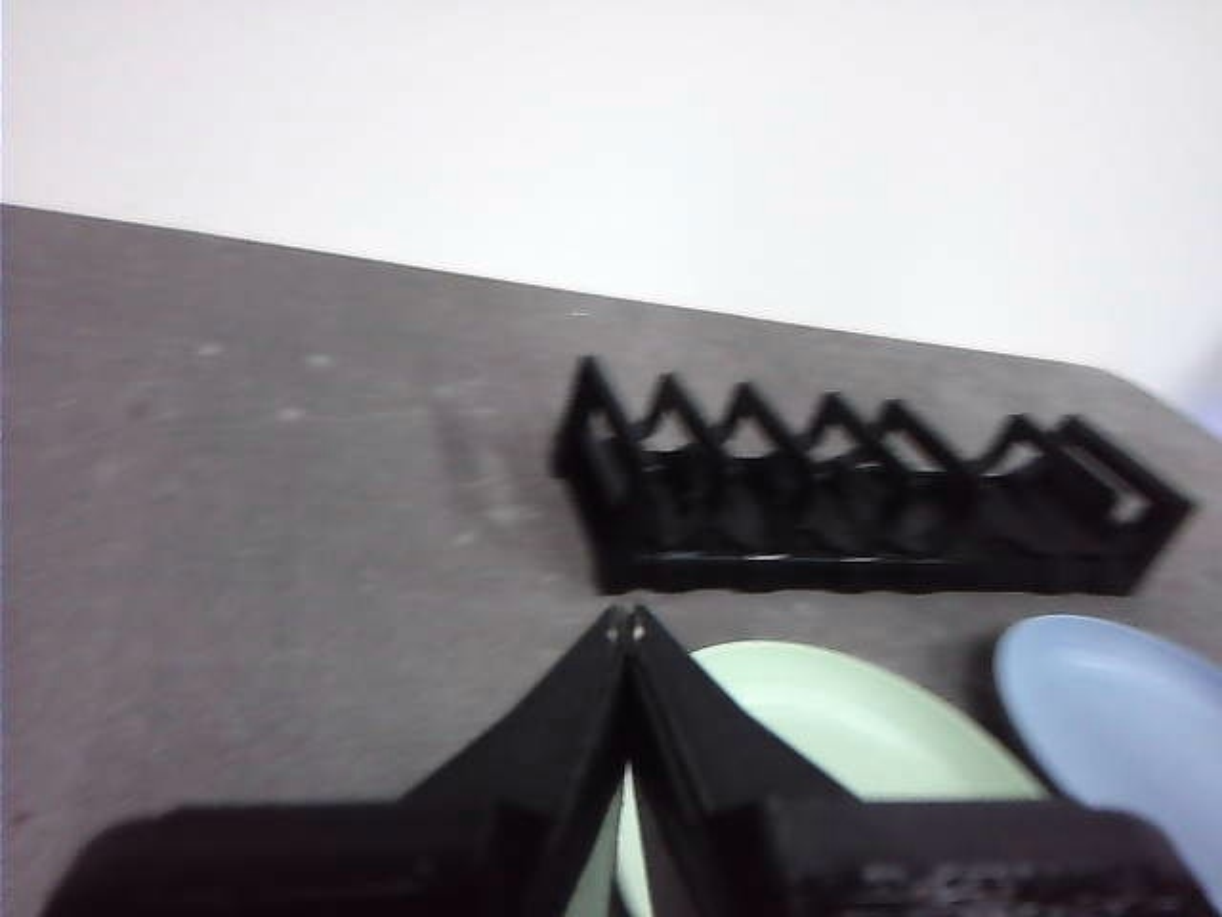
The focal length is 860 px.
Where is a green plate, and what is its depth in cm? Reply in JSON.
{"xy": [842, 738], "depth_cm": 38.7}
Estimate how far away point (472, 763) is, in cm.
8.5
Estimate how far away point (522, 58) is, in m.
0.67
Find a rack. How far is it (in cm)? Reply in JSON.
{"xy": [858, 497], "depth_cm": 54.8}
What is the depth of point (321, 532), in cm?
41.9
